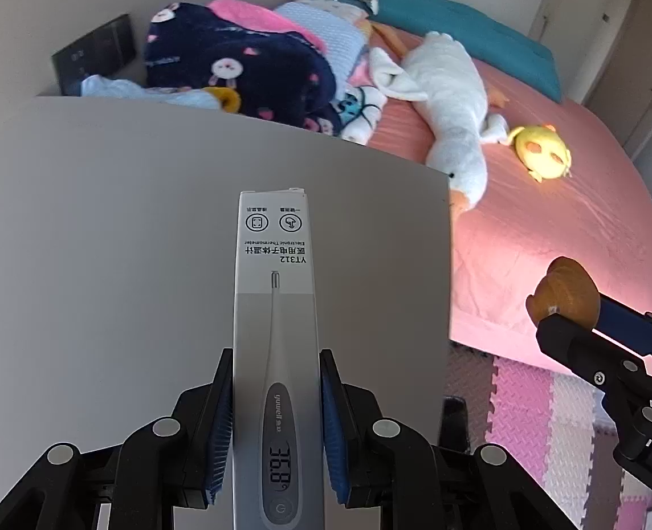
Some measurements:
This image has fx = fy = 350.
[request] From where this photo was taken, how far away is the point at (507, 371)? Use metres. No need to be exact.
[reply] around 1.05 metres
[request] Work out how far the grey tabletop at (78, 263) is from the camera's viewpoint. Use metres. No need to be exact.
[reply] around 0.19 metres
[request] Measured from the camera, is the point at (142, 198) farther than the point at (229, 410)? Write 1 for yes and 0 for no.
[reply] 1
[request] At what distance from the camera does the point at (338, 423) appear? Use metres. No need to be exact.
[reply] around 0.08 metres
